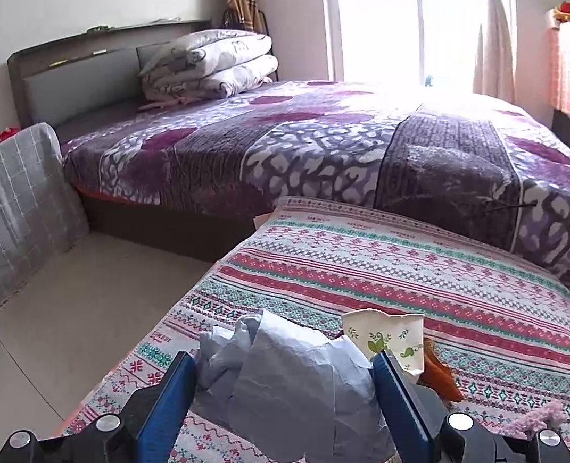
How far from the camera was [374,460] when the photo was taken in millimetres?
96

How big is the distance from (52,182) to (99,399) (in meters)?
1.057

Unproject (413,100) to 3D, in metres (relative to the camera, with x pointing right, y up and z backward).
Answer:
(0.493, 0.523, -1.138)

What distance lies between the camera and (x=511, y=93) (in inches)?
70.35

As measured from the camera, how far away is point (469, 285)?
37.3 cm

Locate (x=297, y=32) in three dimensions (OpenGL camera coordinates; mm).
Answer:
(100, 1680, -2378)

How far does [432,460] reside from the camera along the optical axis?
5.6 cm

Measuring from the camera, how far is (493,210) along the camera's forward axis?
477 mm

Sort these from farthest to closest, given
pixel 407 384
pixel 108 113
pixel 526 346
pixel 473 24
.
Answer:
pixel 473 24 > pixel 108 113 > pixel 526 346 > pixel 407 384

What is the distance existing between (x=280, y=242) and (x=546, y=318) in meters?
0.398

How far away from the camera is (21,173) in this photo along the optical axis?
87.8 cm

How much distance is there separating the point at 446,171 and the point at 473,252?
15.6 centimetres

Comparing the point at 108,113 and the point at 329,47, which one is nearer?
the point at 108,113

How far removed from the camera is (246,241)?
1.683 feet

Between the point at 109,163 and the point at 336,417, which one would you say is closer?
the point at 336,417

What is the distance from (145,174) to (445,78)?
91.84 inches

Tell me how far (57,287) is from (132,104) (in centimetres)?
117.8

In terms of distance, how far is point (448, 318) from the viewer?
1.094 feet

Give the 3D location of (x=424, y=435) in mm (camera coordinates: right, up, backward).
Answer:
(34, -48, -63)

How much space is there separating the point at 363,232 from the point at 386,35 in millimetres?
2389

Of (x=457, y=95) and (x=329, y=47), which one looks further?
(x=329, y=47)

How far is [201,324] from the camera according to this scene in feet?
1.197

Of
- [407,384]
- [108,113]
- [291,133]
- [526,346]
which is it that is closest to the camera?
[407,384]
